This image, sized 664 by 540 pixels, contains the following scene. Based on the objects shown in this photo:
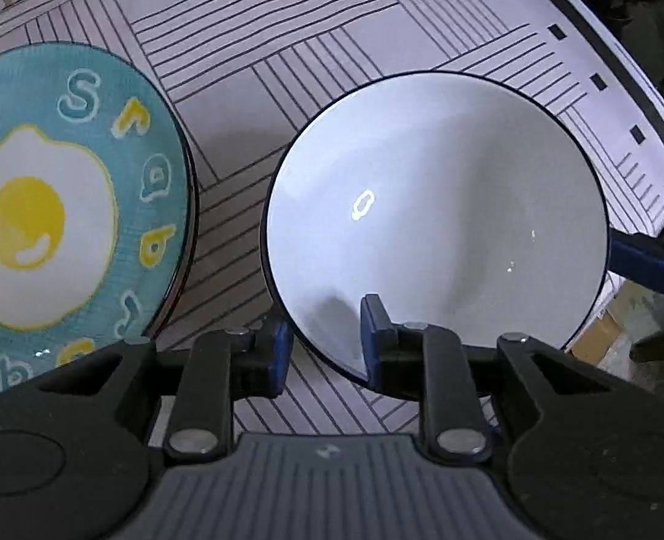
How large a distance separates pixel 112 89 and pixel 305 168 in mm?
139

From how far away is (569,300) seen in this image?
148mm

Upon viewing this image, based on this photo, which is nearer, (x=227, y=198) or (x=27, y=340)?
(x=27, y=340)

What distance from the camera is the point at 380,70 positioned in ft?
0.926

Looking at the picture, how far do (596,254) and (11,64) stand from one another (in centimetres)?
30.9

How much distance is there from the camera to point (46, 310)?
204 millimetres

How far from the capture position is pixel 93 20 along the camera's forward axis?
10.36 inches

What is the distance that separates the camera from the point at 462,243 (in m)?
0.183

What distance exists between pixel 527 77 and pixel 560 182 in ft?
0.626

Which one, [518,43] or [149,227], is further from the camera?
[518,43]

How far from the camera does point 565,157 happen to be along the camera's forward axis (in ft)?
0.506

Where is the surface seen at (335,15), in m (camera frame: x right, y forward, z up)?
(0.003, 0.289, 0.176)

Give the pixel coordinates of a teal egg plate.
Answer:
(32, 216)

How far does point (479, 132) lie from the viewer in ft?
0.557

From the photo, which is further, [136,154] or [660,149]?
[660,149]

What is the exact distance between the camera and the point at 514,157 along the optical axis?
0.169 meters

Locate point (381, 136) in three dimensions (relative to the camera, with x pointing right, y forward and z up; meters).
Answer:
(0.019, 0.168, 0.049)

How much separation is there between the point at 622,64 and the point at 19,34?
512 millimetres
